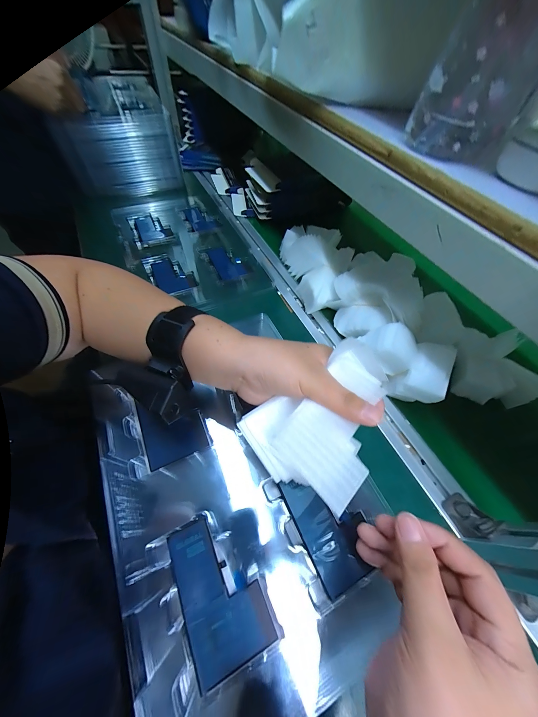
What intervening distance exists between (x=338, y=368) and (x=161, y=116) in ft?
2.185

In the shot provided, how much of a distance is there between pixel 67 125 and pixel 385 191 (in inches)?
23.60

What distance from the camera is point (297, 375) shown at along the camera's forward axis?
18.3cm

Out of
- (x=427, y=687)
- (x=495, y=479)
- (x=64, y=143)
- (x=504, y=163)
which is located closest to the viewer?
(x=427, y=687)

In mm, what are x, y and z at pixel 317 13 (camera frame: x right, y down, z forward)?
(42, -298, 216)

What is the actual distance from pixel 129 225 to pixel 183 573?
1.886 feet

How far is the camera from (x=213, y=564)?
0.674ft

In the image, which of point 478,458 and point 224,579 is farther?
point 478,458

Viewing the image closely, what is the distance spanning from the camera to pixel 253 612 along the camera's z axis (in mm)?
192

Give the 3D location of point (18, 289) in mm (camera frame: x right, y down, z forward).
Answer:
(-187, -52, 186)

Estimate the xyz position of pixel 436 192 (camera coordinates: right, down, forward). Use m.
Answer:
(0.137, -0.135, 0.204)

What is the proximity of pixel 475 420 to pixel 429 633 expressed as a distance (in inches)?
24.53

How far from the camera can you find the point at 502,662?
12.3 centimetres

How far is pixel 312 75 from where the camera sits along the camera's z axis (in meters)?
0.255

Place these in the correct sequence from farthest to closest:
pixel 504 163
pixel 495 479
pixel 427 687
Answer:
1. pixel 495 479
2. pixel 504 163
3. pixel 427 687

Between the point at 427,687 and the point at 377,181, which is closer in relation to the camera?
the point at 427,687

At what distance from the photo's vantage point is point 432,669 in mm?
122

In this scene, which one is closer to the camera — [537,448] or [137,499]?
[137,499]

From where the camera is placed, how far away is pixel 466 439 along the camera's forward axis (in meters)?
0.605

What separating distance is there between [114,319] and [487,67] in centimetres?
34.3

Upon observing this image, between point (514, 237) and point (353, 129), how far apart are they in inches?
7.45

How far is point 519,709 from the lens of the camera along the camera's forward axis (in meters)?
0.115

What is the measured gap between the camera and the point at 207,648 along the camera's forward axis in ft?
0.589
